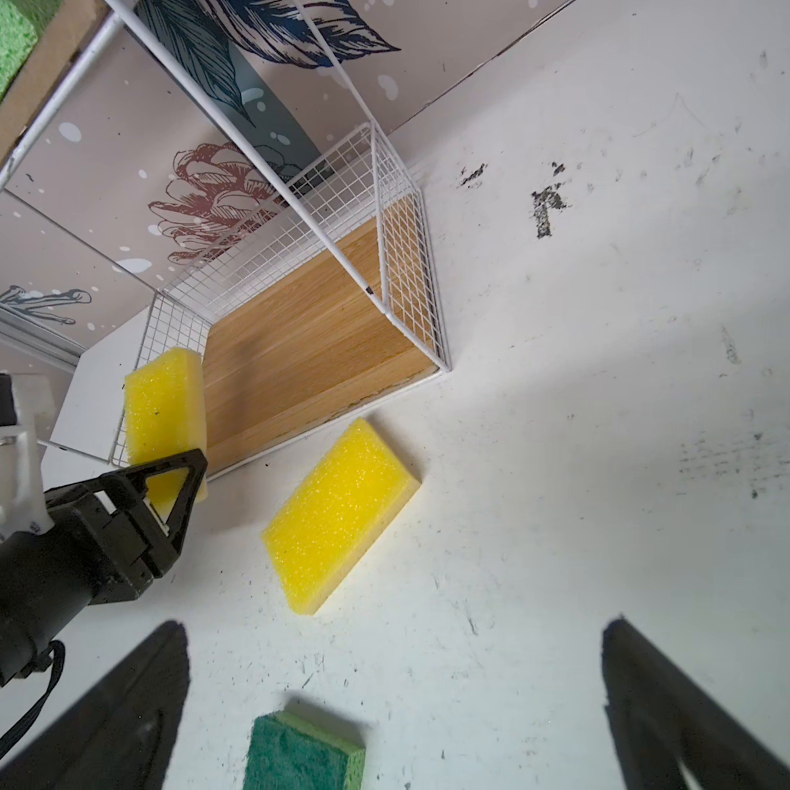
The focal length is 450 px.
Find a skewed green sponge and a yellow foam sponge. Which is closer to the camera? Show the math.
Skewed green sponge: pixel (8, 28), depth ≈ 16.5 cm
Yellow foam sponge: pixel (359, 486), depth ≈ 30.0 cm
Compare the depths: 16.5 < 30.0
Answer: skewed green sponge
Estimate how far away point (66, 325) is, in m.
0.81
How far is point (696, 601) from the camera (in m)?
0.20
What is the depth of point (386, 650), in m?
0.27
